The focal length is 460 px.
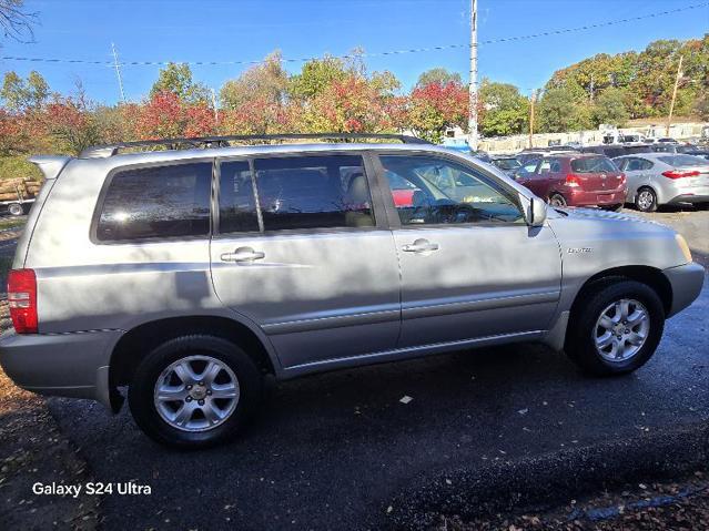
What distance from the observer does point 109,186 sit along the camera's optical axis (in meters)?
2.63

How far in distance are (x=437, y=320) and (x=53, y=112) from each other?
27376mm

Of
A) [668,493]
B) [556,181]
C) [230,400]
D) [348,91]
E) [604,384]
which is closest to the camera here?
[668,493]

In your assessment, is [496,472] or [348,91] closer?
[496,472]

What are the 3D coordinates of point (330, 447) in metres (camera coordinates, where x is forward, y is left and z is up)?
(2.82, 0.15, -1.11)

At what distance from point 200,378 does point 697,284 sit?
3655 millimetres

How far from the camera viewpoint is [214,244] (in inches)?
105

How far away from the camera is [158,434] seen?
109 inches

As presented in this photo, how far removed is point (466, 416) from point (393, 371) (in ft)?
2.74

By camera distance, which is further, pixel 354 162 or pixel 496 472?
pixel 354 162

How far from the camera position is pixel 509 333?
3.26 m

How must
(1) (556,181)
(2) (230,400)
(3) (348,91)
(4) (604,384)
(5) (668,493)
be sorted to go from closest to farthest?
(5) (668,493) → (2) (230,400) → (4) (604,384) → (1) (556,181) → (3) (348,91)

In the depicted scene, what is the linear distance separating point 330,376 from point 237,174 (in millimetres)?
1831

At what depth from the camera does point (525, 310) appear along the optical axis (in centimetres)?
319

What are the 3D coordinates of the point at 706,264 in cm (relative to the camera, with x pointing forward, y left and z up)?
(666, -508, 2)

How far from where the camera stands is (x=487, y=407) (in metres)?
3.17

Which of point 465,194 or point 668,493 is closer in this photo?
point 668,493

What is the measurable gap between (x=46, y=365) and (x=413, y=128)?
61.1 feet

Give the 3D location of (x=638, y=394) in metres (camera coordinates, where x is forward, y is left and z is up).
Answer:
(3.24, -2.00, -0.91)

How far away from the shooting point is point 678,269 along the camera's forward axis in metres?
3.45

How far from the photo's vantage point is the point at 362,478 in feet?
8.29

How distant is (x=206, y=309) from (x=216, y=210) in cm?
59

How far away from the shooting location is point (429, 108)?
19.8m
